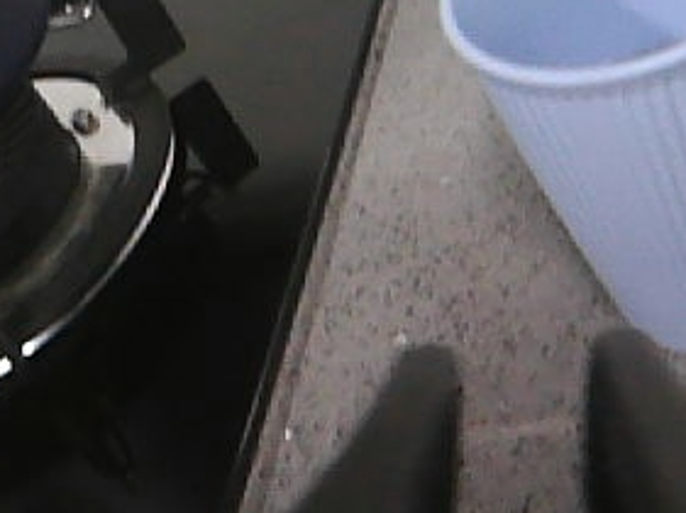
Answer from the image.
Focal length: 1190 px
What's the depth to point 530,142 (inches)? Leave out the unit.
10.0
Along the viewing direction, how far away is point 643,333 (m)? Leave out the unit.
0.307
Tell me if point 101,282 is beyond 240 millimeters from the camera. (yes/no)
Yes.
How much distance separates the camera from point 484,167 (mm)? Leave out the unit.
382
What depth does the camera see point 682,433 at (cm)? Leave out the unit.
9.1
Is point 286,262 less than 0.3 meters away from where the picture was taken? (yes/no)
No.
